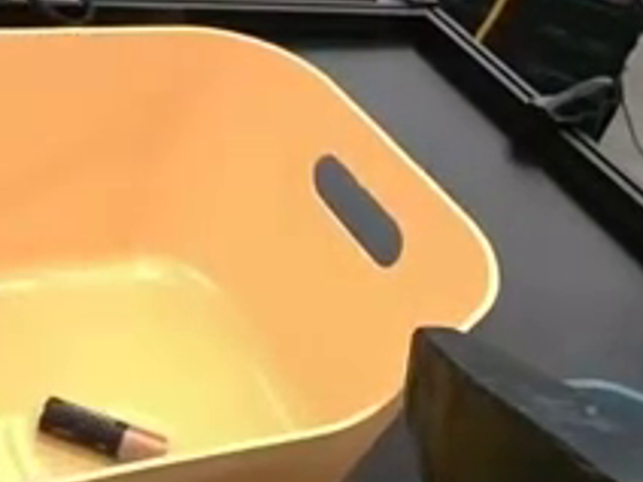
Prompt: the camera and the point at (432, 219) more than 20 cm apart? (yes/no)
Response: yes

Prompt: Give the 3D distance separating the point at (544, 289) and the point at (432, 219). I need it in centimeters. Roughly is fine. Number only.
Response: 22

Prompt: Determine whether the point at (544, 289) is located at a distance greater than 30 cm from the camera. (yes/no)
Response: yes

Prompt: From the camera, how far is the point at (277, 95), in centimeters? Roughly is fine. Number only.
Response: 42

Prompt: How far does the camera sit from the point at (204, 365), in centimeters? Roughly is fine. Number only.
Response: 43

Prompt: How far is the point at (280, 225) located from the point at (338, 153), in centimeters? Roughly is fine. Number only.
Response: 4

